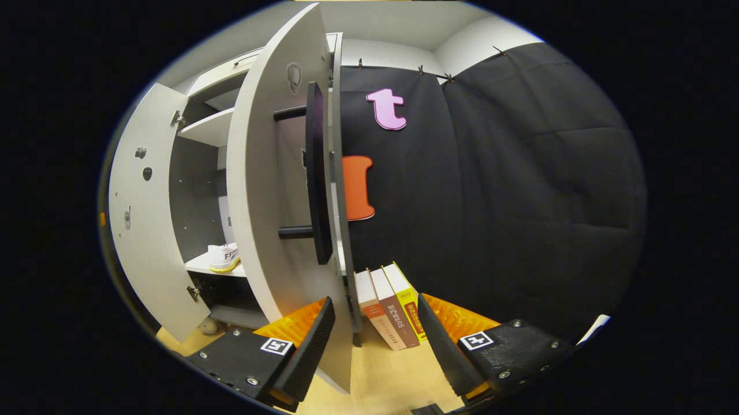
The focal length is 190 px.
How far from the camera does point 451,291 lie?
945mm

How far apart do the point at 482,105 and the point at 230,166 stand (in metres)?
1.21

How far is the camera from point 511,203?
685 millimetres

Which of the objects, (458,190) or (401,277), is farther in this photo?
(458,190)

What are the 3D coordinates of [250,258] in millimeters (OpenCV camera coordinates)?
(-73, 32, 90)

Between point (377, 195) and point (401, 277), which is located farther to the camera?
point (377, 195)

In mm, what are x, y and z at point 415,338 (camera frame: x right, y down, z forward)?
(132, 423, 407)

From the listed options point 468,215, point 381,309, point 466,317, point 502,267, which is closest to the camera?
point 466,317

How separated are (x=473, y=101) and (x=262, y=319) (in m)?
1.52

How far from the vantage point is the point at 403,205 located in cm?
88.8

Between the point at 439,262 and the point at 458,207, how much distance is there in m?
0.36

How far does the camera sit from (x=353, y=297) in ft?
1.25

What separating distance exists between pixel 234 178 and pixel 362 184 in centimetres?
78.7

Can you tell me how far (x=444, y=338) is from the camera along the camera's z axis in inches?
2.90

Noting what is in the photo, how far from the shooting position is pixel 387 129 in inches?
34.12

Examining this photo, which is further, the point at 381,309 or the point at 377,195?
the point at 377,195

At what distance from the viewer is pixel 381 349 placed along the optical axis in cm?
40.5

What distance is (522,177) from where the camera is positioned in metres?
0.62

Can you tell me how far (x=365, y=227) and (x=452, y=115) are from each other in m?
0.96

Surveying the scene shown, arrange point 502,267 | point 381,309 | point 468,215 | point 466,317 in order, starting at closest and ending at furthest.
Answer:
point 466,317 < point 381,309 < point 502,267 < point 468,215

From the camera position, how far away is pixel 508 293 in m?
0.66

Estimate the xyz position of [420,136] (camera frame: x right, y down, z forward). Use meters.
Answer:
(0.263, -0.467, 0.892)

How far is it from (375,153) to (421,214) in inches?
16.34
